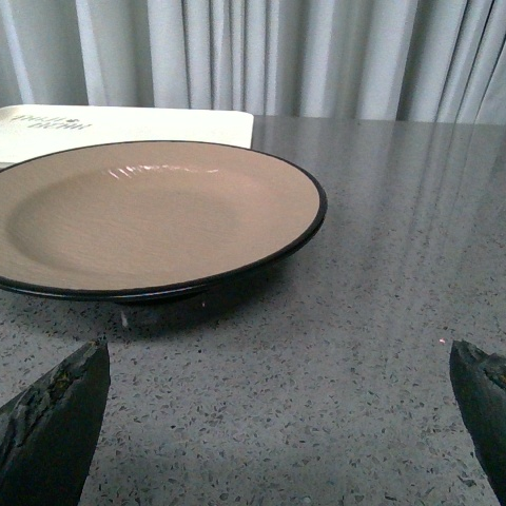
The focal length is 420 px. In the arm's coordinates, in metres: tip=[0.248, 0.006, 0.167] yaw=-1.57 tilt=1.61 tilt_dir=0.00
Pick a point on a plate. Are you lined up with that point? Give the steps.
Plate: at (130, 210)
Going straight down, the gripper lands: below the picture
Gap right in the picture ≈ -0.086 m
Gap up in the picture ≈ 0.206 m
Picture right, in the arm's axes = (cos(yaw), sin(yaw)) = (cos(-1.57), sin(-1.57)) = (0.001, -1.000)
Picture up, in the arm's axes = (-sin(yaw), cos(yaw)) = (1.000, 0.001)
Move = gap right × picture right + gap up × picture up = -0.086 × (0.001, -1.000) + 0.206 × (1.000, 0.001) = (0.206, 0.086) m
Goal = tip + move = (0.248, 0.006) + (0.206, 0.086) = (0.454, 0.092) m
Length of the move = √(0.206² + 0.086²) = 0.223 m
Lined up (within 0.02 m)? 0.223 ≥ 0.02, so no
